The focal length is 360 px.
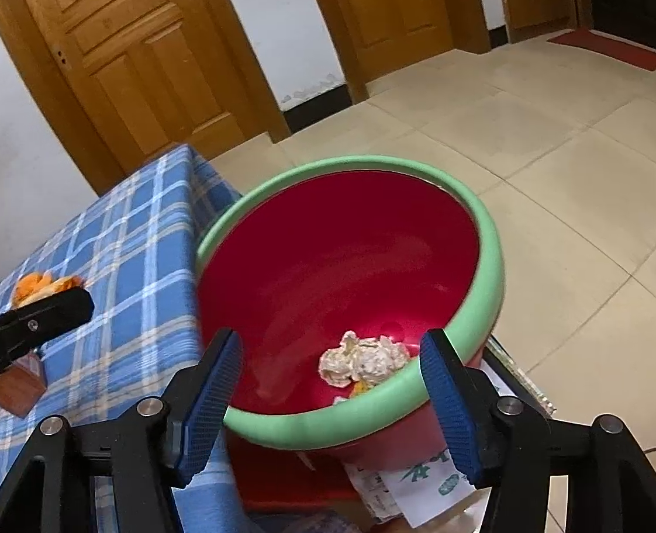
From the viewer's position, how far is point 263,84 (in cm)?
145.3

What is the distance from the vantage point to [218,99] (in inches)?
63.35

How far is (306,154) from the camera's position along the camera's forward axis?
1476 mm

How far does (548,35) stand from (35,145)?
3012mm

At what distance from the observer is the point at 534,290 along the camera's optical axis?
0.72 meters

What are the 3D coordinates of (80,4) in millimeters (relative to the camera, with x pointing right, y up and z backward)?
(-1163, 1181, -1035)

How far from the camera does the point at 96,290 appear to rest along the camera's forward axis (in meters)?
0.28

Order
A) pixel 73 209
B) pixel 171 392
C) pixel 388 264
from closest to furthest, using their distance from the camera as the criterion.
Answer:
pixel 171 392 < pixel 388 264 < pixel 73 209

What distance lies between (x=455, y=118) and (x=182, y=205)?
1291 millimetres

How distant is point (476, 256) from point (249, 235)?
0.656 ft

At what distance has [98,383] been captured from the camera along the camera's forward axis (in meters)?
0.20

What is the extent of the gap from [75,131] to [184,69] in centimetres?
60.7

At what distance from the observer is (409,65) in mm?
1846

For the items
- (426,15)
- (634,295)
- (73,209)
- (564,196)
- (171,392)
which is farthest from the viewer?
(426,15)

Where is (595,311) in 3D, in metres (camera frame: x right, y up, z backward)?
(0.577, -0.109, -0.623)

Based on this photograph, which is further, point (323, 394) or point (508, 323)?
point (508, 323)

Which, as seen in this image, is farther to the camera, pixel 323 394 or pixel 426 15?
pixel 426 15

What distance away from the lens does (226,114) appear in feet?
5.48

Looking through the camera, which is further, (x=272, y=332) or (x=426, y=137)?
(x=426, y=137)

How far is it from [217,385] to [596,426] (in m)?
0.10

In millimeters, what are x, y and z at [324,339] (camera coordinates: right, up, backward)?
(-4, -89, -434)

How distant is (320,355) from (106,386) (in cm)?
27.2

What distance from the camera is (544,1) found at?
1567 millimetres
